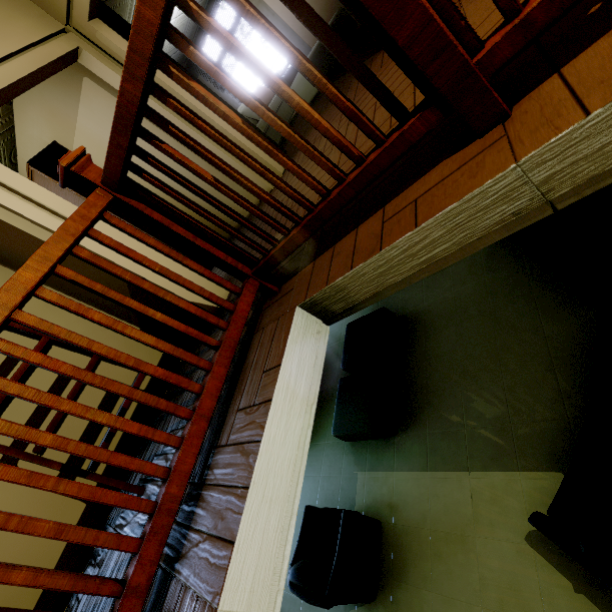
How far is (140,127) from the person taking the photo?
1139mm

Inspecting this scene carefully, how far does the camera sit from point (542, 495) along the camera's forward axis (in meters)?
2.85

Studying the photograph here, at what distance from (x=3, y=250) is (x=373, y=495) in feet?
15.2

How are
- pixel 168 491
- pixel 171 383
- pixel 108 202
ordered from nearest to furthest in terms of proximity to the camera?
1. pixel 168 491
2. pixel 171 383
3. pixel 108 202

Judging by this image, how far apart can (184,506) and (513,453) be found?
3.18m

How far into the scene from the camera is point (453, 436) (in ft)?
12.3

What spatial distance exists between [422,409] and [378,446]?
2.79 feet

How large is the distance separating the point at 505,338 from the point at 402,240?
11.5 feet

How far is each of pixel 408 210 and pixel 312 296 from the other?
1.67 ft

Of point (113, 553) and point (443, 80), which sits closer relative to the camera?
point (443, 80)

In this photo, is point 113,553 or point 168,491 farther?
point 113,553

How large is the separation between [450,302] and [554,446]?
7.29ft

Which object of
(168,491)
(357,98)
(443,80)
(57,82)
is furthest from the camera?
(57,82)

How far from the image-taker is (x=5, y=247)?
2.29m

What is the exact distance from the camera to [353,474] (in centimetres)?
467

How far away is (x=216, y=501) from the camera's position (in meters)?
1.15

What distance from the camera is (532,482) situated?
2952mm

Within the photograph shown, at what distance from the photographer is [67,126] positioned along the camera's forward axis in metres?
3.66

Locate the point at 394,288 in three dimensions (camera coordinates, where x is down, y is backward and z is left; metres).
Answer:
(-0.07, -1.21, -0.33)

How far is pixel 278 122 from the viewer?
1021mm

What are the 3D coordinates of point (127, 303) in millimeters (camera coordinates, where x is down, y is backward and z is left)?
(-9, -1265, 707)

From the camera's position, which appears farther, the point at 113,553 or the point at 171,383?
the point at 113,553

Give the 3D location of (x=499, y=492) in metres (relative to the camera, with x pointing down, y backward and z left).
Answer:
(1.78, -3.12, -1.85)
